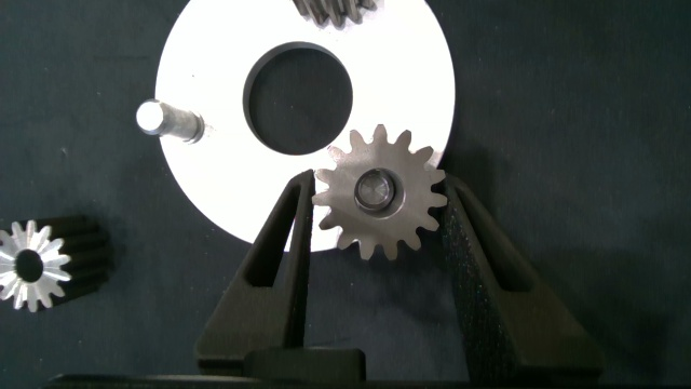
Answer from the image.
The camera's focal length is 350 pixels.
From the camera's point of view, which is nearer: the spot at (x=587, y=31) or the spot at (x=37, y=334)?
The spot at (x=587, y=31)

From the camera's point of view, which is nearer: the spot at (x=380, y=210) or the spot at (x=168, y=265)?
The spot at (x=380, y=210)

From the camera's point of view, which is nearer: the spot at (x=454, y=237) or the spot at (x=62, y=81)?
The spot at (x=454, y=237)

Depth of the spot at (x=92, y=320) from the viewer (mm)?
180mm

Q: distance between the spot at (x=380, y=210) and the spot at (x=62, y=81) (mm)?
181mm

